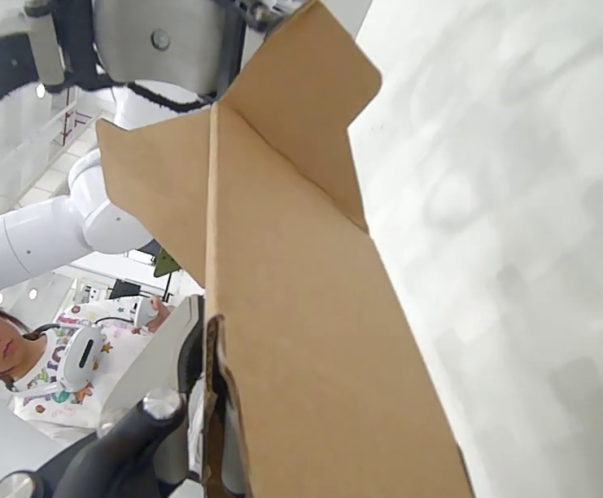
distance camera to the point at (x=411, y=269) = 321 millimeters
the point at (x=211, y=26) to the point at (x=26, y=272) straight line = 439 millimeters
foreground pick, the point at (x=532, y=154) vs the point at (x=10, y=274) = The point at (x=532, y=154)
